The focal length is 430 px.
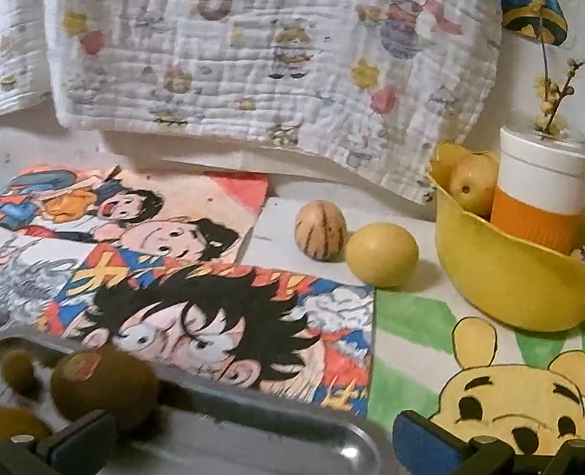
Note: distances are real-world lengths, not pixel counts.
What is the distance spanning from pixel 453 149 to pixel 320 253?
17.1 cm

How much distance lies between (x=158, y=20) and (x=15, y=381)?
0.367 meters

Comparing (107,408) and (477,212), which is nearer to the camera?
(107,408)

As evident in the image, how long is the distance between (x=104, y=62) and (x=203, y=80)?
4.31 inches

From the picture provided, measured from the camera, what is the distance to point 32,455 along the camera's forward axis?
6.6cm

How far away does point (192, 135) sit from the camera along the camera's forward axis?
0.454 meters

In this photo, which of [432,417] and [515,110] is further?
[515,110]

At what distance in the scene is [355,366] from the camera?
0.280 meters

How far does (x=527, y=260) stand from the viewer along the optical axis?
0.270 meters

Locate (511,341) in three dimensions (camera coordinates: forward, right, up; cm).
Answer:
(31.7, 18.4, -7.8)

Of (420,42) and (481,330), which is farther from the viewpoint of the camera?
(420,42)

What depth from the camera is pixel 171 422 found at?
0.760 feet

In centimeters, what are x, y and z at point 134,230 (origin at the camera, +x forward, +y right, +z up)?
(43.1, -16.4, 1.1)

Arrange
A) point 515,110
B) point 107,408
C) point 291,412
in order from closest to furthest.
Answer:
1. point 107,408
2. point 291,412
3. point 515,110

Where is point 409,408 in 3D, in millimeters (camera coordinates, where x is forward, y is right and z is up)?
(255, 78, -107)

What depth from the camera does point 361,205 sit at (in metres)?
0.488

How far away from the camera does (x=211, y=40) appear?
0.405 meters

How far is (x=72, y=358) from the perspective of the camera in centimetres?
21.2

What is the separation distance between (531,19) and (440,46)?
0.115 meters

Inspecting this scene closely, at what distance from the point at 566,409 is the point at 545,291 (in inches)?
3.54

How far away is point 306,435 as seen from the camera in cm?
22.6

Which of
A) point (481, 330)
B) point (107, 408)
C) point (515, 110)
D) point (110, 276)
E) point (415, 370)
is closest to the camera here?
point (107, 408)

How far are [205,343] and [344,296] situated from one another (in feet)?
0.406
